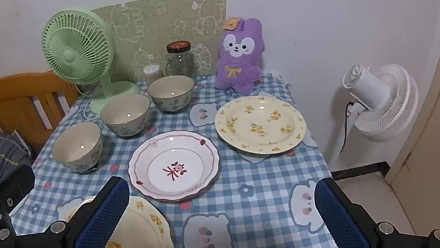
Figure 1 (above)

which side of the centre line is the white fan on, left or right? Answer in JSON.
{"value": "right"}
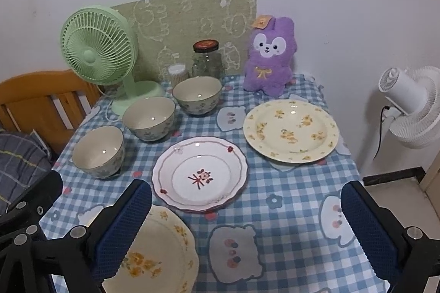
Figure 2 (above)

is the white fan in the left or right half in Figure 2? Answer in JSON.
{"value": "right"}
